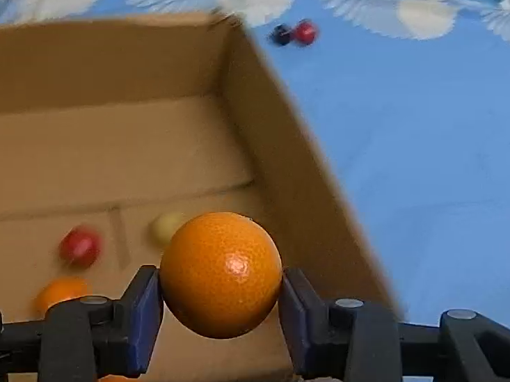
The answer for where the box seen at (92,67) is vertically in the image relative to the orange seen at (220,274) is up.
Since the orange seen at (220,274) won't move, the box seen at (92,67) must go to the right in the image to meet it.
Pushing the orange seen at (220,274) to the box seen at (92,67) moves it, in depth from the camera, farther
